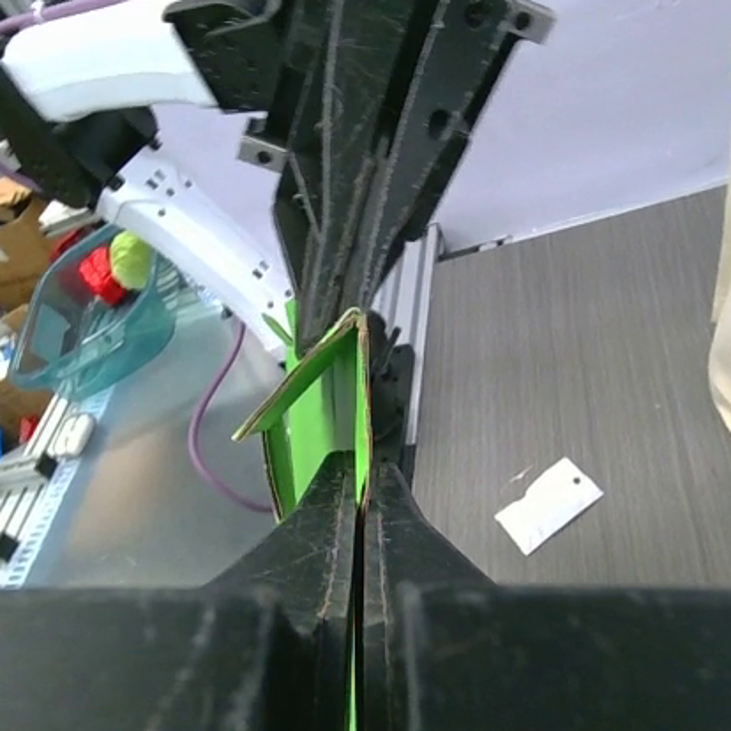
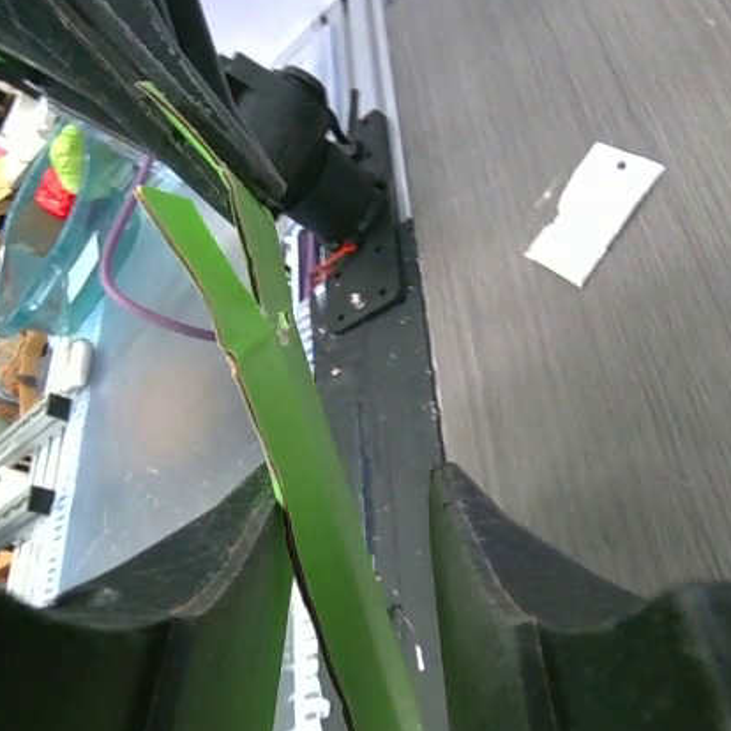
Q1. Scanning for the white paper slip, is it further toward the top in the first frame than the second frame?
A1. no

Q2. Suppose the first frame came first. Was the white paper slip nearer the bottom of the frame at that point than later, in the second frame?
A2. yes

